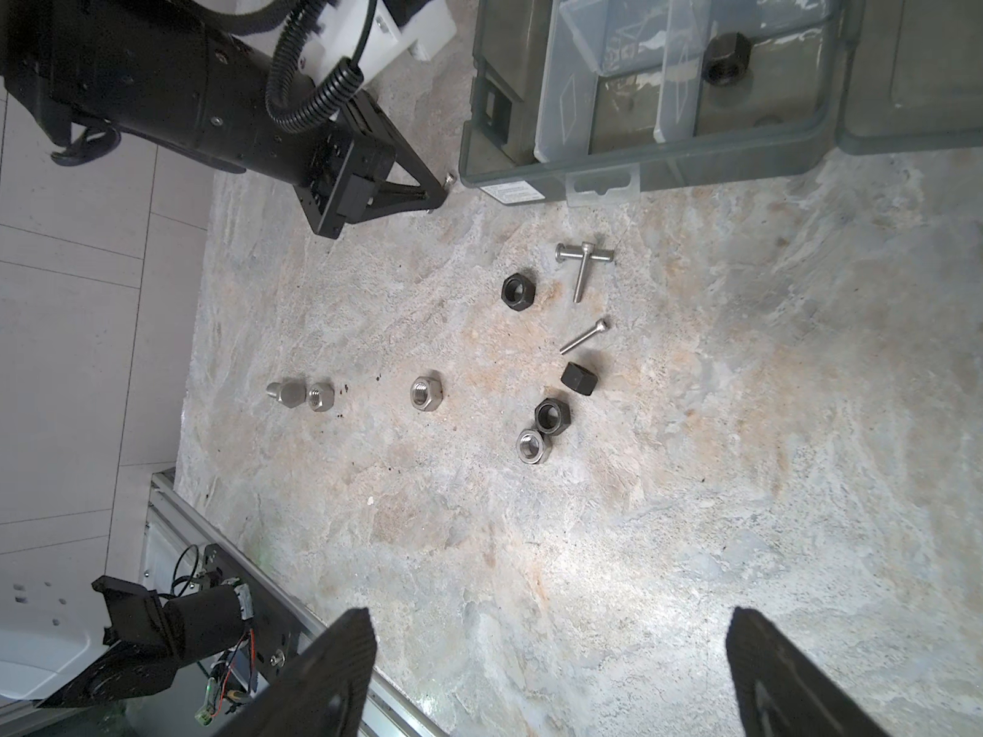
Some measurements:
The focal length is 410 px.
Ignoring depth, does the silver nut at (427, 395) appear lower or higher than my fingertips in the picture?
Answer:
higher
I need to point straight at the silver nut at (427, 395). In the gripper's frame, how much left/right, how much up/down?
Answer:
left 95 mm; down 64 mm
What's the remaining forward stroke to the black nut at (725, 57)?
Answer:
194 mm
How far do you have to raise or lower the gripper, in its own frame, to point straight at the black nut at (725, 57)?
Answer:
up 136 mm
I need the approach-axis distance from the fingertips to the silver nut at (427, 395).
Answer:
239 mm
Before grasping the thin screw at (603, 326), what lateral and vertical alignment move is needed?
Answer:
right 37 mm; up 7 mm
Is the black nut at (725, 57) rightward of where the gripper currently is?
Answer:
yes
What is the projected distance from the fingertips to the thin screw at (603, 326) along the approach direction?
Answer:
185 mm
